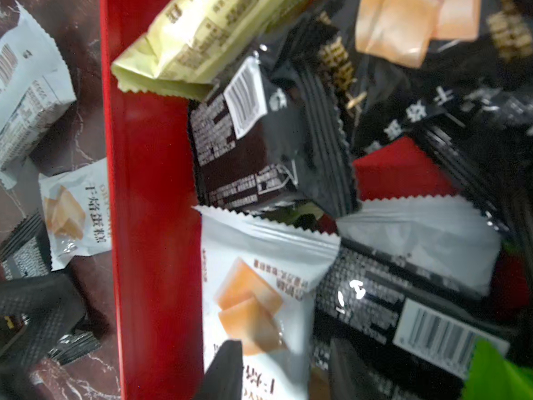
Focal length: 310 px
Query: If paper is unrolled rightward across the image from beyond both, which of the white packet @ x=18, y=90 or the boxed white-orange packet @ x=256, y=280 vanishes under it second?
Result: The boxed white-orange packet.
Query: Reading across the image the way English is read, which one comes later, the boxed white-orange packet @ x=256, y=280 or the black packet @ x=25, y=253?
Result: The boxed white-orange packet.
Query: If someone crossed the white packet @ x=18, y=90 over to the gripper's opposite side, would it move left or right as seen by the camera?
Result: Right.
Query: From the camera's perspective, should a hand pushing the loose white-orange packet @ x=75, y=214 sideways away from the gripper start on its left or right side?
Result: Right.
